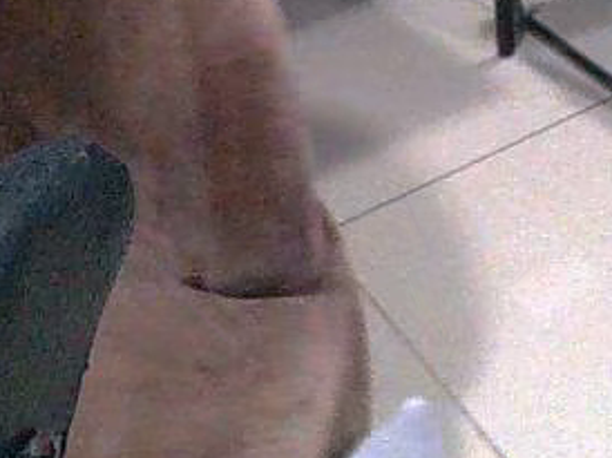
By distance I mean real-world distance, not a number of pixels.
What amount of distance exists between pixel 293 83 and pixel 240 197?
8.7 centimetres

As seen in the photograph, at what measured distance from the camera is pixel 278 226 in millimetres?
650

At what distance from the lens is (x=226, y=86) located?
60.5 centimetres

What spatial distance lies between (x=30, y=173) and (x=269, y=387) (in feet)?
1.873

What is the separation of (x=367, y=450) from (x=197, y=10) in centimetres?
30.8

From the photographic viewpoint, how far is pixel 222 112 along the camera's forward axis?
0.609 m

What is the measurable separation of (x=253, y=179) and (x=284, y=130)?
40mm

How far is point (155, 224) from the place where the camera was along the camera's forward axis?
27.19 inches

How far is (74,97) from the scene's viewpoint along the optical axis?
70.4cm

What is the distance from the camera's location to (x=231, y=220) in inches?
25.45

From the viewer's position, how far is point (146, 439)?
0.610m

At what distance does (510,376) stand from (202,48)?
62.1cm

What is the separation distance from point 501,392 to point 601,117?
0.538 m

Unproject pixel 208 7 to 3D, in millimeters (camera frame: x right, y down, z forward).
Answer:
(-66, -149, 608)

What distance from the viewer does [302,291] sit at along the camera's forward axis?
715mm

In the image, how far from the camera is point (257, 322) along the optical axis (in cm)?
69.0

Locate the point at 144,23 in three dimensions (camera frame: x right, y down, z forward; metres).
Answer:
(-0.111, -0.140, 0.618)

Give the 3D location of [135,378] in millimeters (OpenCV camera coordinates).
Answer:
(-117, 101, 646)
